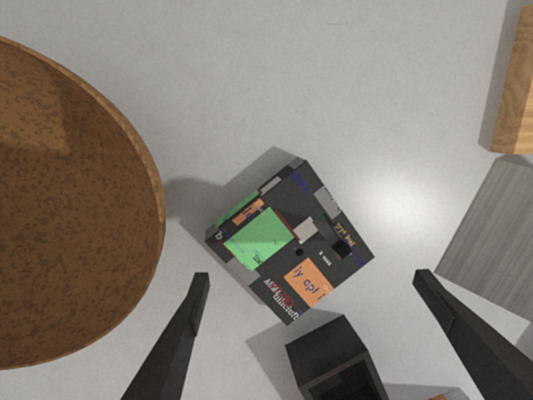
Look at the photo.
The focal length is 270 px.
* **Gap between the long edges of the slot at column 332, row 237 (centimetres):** 0.9
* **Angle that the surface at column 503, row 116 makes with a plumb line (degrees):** 0
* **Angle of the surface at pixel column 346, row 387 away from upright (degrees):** 90
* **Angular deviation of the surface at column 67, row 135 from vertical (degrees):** 90
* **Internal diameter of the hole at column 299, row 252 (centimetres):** 0.5
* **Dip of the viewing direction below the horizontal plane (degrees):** 71
